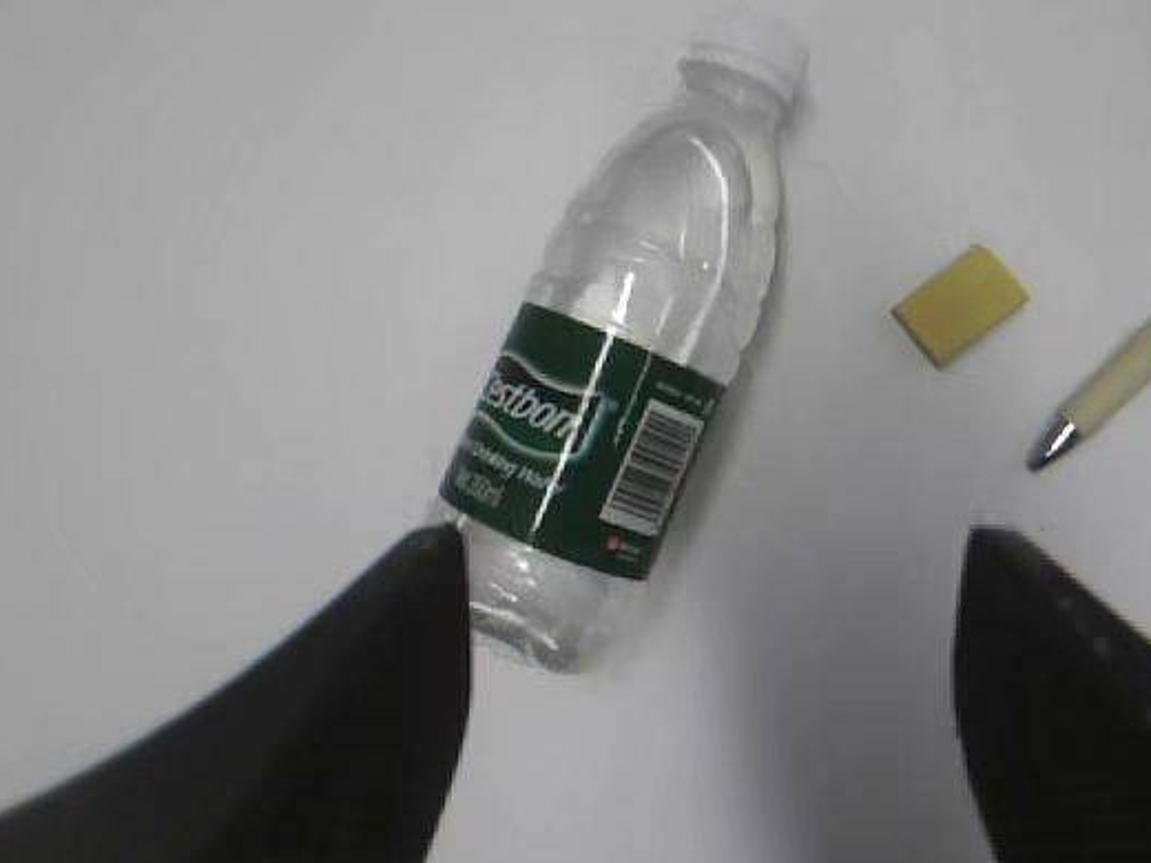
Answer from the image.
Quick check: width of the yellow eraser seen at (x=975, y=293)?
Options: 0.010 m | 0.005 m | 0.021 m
0.021 m
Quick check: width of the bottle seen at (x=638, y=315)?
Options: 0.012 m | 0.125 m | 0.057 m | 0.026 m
0.057 m
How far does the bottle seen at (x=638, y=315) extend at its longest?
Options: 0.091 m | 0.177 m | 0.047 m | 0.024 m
0.177 m
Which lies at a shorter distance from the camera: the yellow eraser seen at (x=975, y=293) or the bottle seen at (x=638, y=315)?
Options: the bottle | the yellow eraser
the bottle
